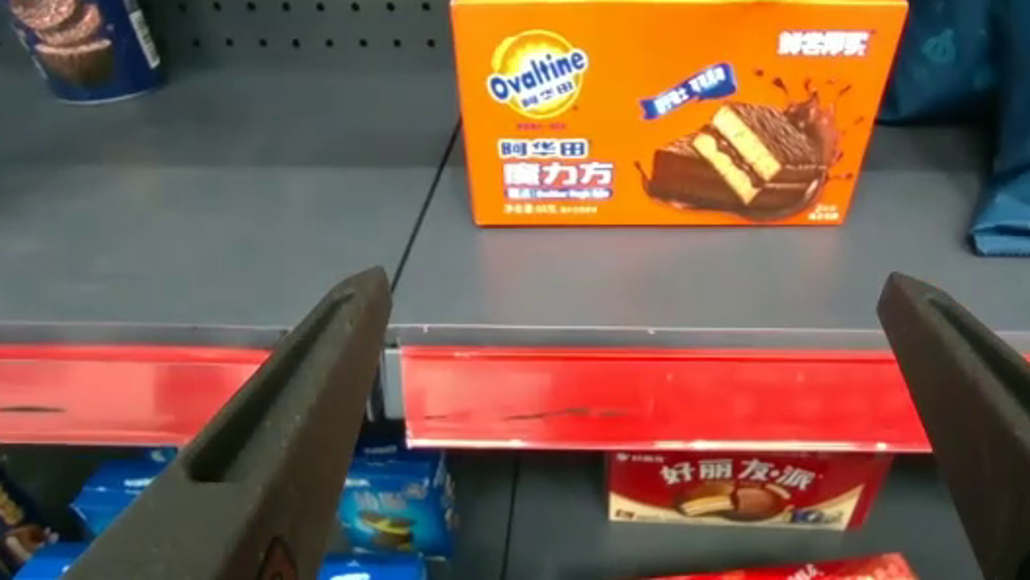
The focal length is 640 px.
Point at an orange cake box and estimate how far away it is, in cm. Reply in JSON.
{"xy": [672, 94], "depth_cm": 26.7}
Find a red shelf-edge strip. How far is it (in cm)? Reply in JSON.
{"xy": [560, 399], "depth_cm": 25.1}
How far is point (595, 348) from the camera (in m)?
0.250
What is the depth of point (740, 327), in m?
0.256
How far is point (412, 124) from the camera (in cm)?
39.1
